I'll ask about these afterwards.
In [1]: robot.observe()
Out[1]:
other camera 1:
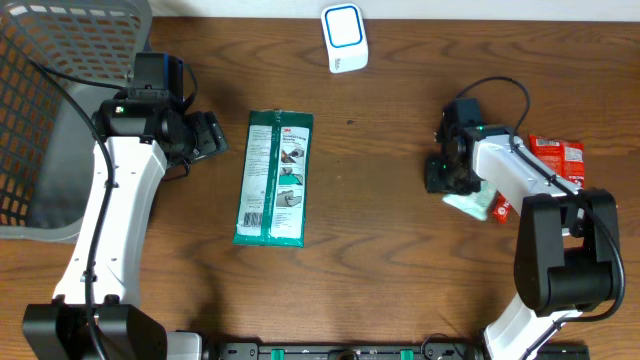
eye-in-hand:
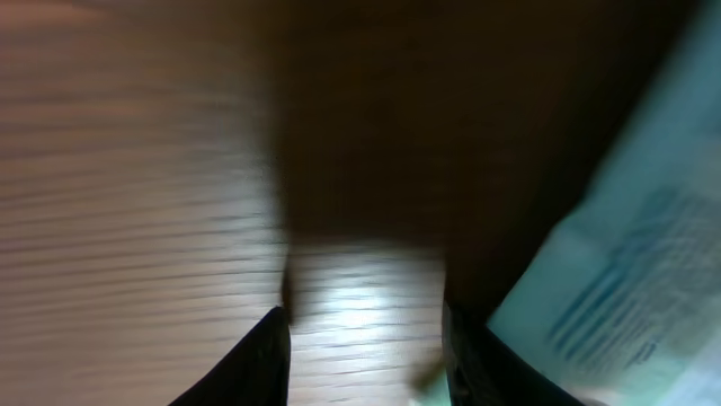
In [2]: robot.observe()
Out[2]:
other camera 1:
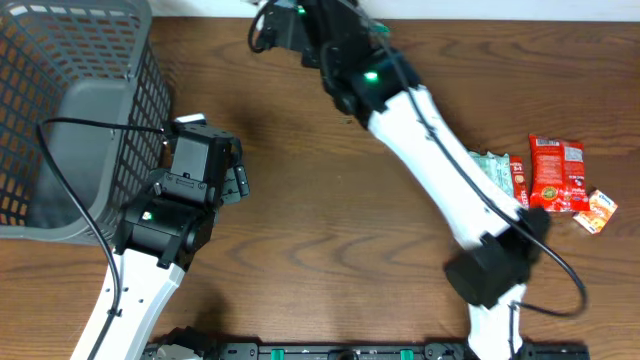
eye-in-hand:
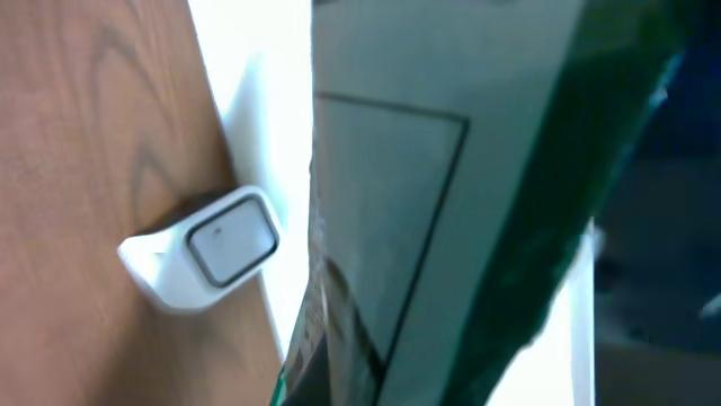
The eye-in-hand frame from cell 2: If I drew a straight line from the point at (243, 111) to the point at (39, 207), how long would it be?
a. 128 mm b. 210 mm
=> b. 210 mm
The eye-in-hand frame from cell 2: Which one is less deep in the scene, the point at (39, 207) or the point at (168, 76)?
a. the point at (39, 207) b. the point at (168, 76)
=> a. the point at (39, 207)
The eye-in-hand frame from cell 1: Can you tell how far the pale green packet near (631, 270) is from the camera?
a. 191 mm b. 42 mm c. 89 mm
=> c. 89 mm
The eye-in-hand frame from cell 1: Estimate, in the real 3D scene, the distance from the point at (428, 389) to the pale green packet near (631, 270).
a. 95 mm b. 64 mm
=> b. 64 mm
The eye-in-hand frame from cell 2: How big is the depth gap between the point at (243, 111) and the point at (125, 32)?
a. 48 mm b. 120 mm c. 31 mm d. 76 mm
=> d. 76 mm
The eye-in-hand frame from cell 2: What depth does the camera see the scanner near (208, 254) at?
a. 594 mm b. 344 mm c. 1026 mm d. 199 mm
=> b. 344 mm
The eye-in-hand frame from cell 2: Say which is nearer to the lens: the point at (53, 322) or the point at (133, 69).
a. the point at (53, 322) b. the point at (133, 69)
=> a. the point at (53, 322)
